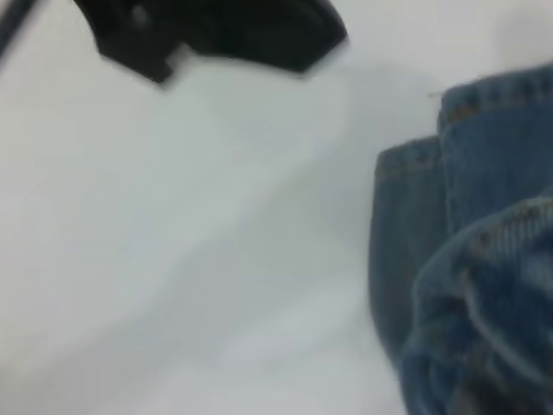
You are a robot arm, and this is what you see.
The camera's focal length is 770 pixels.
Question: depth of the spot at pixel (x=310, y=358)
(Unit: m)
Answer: 0.353m

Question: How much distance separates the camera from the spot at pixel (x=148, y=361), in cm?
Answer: 39.6cm

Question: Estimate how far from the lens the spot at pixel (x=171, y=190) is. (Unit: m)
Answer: 0.439m

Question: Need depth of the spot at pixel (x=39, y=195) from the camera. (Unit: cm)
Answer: 49.3cm

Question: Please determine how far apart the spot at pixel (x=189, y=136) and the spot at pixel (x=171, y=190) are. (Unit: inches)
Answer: 1.4in

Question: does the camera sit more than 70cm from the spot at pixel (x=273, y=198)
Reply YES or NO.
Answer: NO

